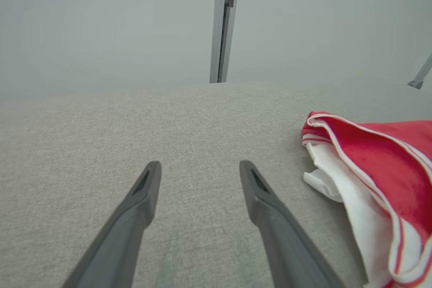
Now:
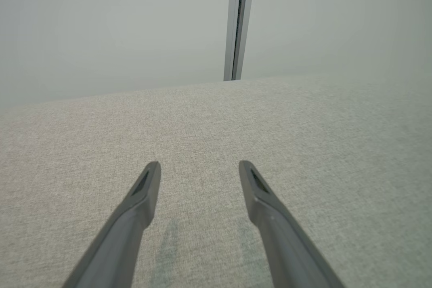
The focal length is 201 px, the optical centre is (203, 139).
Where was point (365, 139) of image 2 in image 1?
hidden
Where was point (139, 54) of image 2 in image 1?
[127, 55]
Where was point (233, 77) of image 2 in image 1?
[218, 80]
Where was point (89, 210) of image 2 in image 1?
[71, 189]
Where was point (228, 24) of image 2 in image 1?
[213, 30]
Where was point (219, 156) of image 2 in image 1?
[188, 148]
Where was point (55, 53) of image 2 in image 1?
[45, 52]
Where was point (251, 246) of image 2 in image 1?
[204, 218]
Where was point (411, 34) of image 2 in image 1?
[386, 45]
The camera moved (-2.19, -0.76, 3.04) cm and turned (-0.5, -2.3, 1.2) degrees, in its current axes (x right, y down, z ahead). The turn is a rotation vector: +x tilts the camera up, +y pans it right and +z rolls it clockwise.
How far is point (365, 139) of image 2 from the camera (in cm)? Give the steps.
In image 1: hidden, so can't triangulate
Depth by eye ≈ 21.3 cm
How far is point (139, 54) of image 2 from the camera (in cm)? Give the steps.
In image 1: (127, 55)
Lens distortion: small
Corrected for the turn = (127, 55) rotated by (0.5, 2.3, -1.2) degrees = (134, 56)
Shift in x = 134 − 139 = -5 px, too small to triangulate
Depth by eye ≈ 52.9 cm
